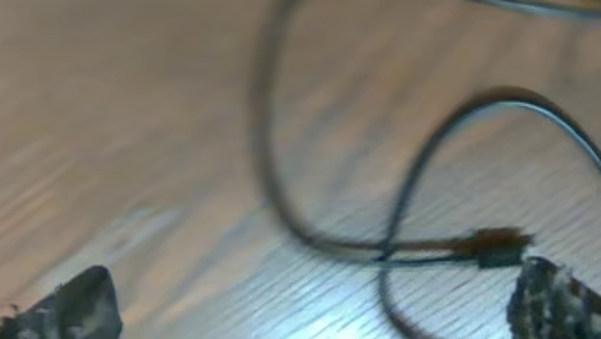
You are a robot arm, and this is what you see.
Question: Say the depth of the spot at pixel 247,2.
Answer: 247 millimeters

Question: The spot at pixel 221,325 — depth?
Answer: 280 millimeters

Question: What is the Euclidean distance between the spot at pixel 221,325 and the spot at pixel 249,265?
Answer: 34 millimeters

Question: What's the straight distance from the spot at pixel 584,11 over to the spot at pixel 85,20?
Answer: 217 millimeters

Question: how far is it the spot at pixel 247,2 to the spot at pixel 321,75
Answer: 46 millimeters

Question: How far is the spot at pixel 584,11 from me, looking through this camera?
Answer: 225 millimeters

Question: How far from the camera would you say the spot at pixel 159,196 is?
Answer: 272 millimeters

